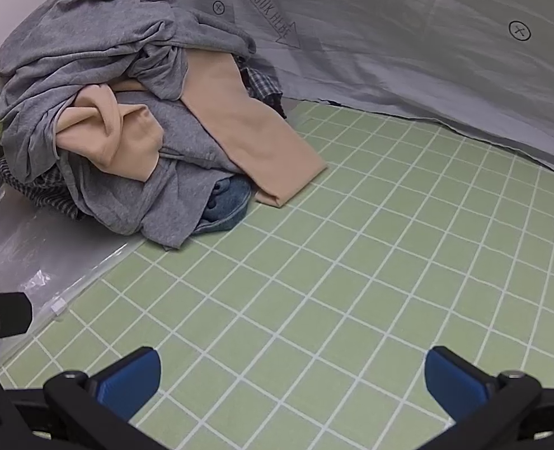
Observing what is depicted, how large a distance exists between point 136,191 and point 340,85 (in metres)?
0.346

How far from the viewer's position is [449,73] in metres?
0.494

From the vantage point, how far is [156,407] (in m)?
0.302

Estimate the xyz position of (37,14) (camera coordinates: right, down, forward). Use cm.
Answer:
(-31.9, -28.0, 43.4)

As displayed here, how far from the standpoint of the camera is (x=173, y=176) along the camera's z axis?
442 millimetres

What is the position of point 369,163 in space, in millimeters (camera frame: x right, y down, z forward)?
(109, -73, 485)

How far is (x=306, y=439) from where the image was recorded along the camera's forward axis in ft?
0.891

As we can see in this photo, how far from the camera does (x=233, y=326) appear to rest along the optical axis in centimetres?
34.9

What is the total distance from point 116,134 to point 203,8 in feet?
1.331

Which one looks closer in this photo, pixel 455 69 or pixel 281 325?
pixel 281 325

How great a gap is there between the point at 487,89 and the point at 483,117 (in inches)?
1.55

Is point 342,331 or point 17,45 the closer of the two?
point 342,331

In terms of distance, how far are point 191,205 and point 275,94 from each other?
197 millimetres

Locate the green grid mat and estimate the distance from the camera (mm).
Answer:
(399,279), 363 mm

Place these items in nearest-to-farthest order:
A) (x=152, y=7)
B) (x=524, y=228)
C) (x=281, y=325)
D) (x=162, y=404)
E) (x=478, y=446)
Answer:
(x=478, y=446) → (x=162, y=404) → (x=281, y=325) → (x=524, y=228) → (x=152, y=7)

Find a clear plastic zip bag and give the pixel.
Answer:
[29,250]

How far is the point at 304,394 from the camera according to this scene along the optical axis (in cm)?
29.7

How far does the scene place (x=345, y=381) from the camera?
11.84 inches

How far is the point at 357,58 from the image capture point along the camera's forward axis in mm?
569
